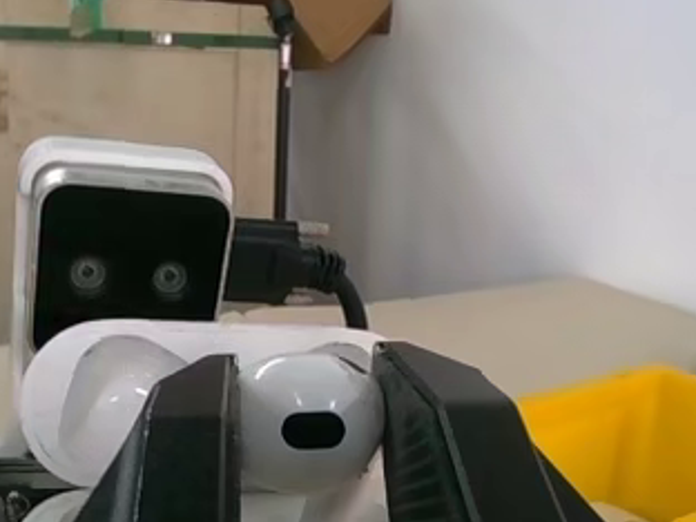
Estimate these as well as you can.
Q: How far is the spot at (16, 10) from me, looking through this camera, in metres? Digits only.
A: 0.959
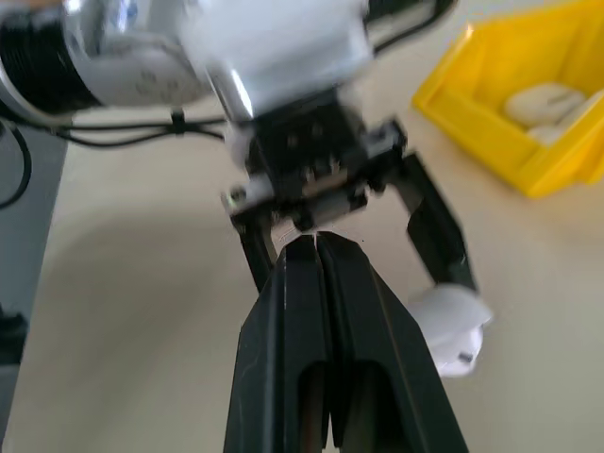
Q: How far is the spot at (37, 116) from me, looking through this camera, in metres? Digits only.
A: 0.211
